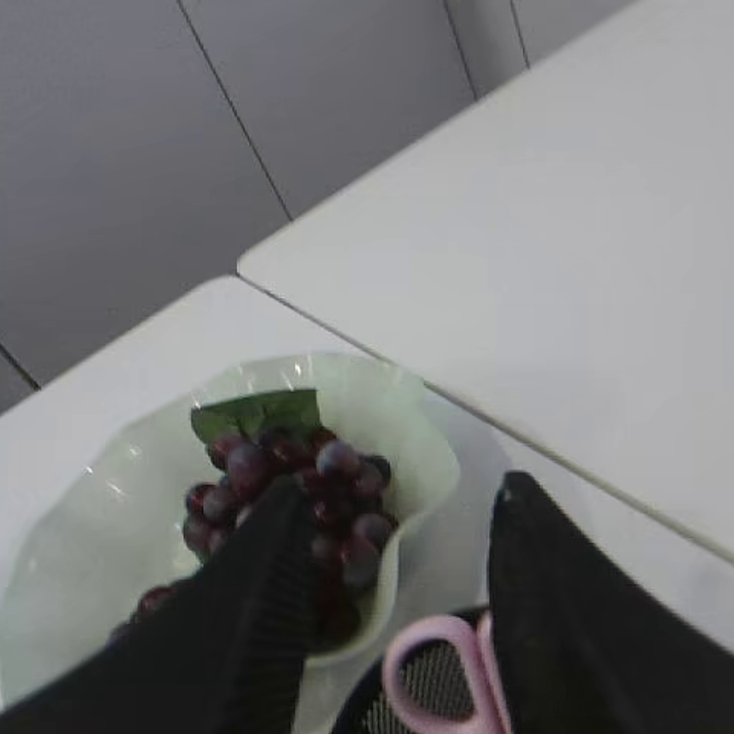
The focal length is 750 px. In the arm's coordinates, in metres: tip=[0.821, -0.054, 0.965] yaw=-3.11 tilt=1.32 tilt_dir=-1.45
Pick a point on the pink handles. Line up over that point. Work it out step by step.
Pink handles: at (436, 673)
Going straight down, the gripper lands at: (498, 700)
Error right in the image ≈ -0.016 m
Error up in the image ≈ 0.013 m
Image right, in the arm's axes = (cos(yaw), sin(yaw)) = (cos(-3.11), sin(-3.11)) = (-1.000, -0.032)
Image up, in the arm's axes = (-sin(yaw), cos(yaw)) = (0.032, -1.000)
Move = error right × image right + error up × image up = -0.016 × (-1.000, -0.032) + 0.013 × (0.032, -1.000) = (0.016, -0.012) m
Target = tip + move = (0.821, -0.054) + (0.016, -0.012) = (0.837, -0.066) m
Length of the move = √(0.016² + (-0.012)²) = 0.02000 m
Lined up to begin with (within 0.02 m)? 0.02000 ≥ 0.02, so no
